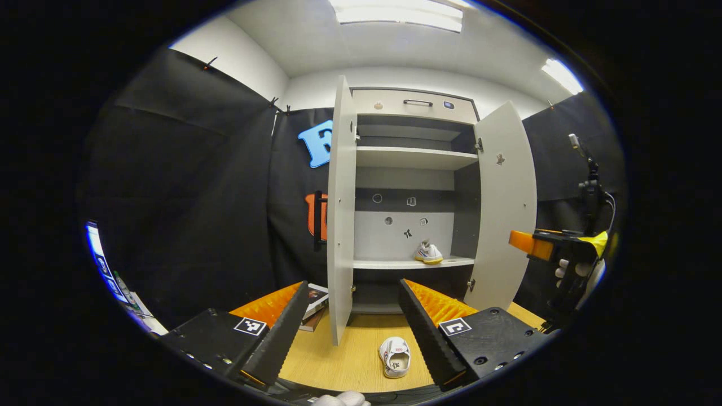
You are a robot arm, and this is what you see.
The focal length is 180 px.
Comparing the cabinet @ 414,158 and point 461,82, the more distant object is point 461,82.
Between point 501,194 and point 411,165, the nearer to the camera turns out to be point 501,194.
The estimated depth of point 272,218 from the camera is ninety-five centimetres.
